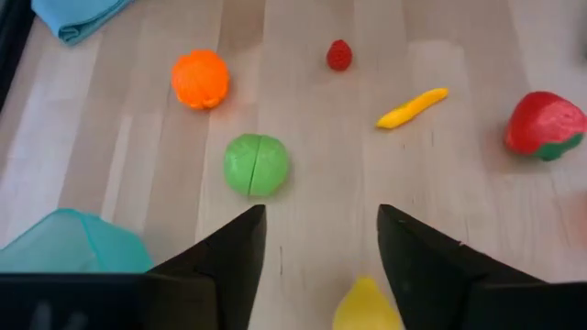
(1) Which direction, left or right as seen in the image, should the lemon be nudged to get it farther from the tupperware?
[A] right
[B] left
Solution: A
(2) In the image, which direction should the lemon be nudged to increase its distance from the tupperware, left or right?
[A] left
[B] right
Solution: B
(3) Rotating the picture 90 degrees counterclockwise, which would sit farther right, the lemon or the tupperware?
[A] the lemon
[B] the tupperware
Solution: A
